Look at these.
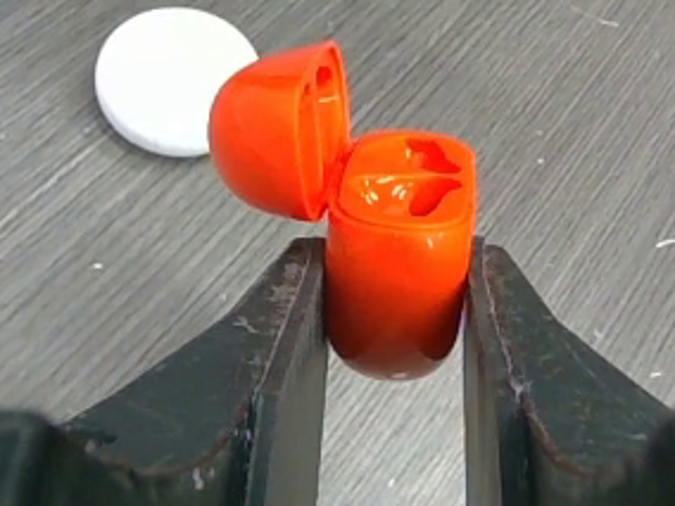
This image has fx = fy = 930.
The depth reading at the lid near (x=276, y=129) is 12.4 centimetres.
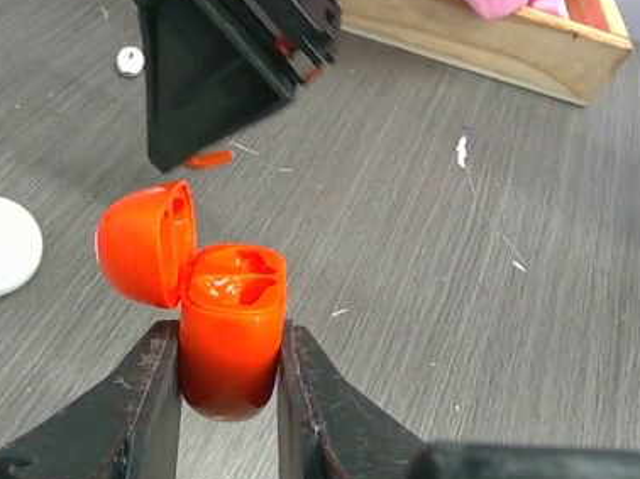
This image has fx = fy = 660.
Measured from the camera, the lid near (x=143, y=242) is 12.1 centimetres away.
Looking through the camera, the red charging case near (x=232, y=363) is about 12.3 centimetres away.
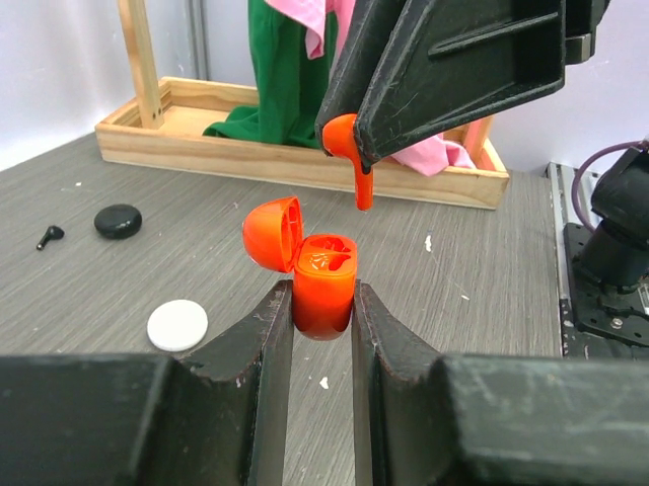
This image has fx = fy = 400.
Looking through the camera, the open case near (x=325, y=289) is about 12.3 centimetres away.
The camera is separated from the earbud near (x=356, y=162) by 12.4 centimetres.
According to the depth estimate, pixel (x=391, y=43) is 11.6 centimetres from the camera.
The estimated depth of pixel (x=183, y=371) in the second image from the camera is 12.7 centimetres.
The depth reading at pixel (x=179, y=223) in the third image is 47.1 centimetres.
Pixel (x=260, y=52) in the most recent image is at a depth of 45.6 centimetres.
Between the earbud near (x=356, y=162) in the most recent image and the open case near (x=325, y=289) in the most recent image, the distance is 4.1 centimetres.
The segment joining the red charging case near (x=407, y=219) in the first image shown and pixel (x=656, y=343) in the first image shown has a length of 19.1 centimetres.
